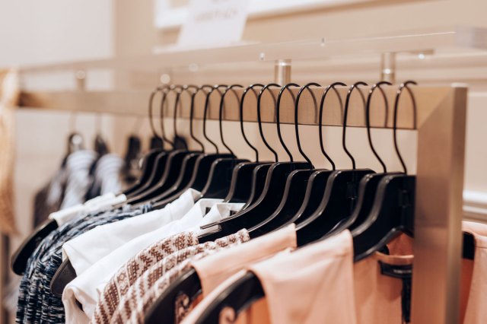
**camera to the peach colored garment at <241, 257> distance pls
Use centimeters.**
105.1 centimeters.

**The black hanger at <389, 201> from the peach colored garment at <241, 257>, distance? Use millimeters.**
198 millimeters.

